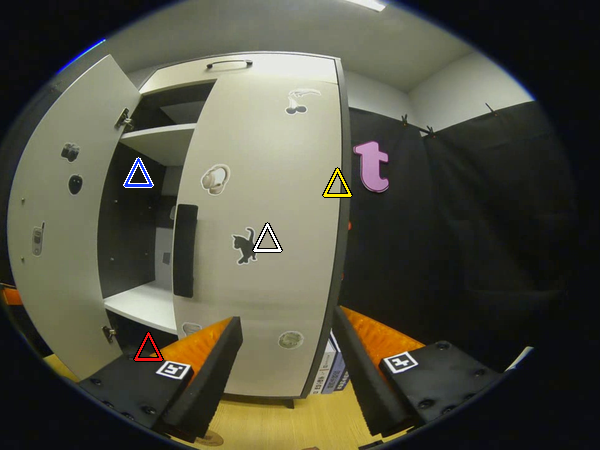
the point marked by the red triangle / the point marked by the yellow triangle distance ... 73.8 centimetres
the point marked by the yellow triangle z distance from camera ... 31.5 centimetres
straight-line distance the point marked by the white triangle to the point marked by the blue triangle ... 48.7 centimetres
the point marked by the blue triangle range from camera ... 42.8 centimetres
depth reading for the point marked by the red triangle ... 37.3 centimetres
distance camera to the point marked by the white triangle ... 29.6 centimetres
